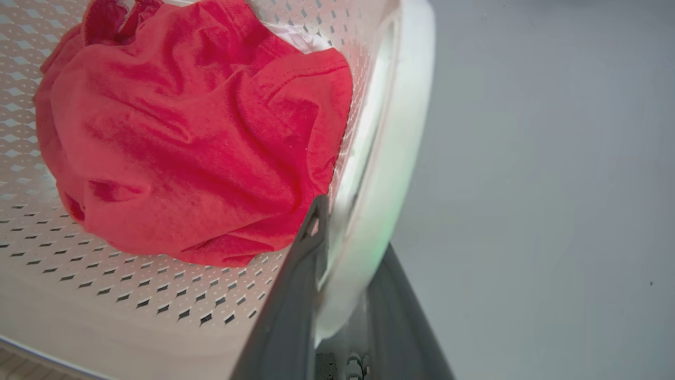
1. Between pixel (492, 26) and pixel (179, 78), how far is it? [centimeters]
About 39.7 centimeters.
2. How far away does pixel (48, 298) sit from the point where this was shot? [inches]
About 6.0 inches.
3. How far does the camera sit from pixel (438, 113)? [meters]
About 0.363 meters.
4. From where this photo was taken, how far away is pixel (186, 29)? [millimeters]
About 208 millimeters.
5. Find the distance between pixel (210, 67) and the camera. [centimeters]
About 20.3 centimeters.
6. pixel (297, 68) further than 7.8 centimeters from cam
Yes.
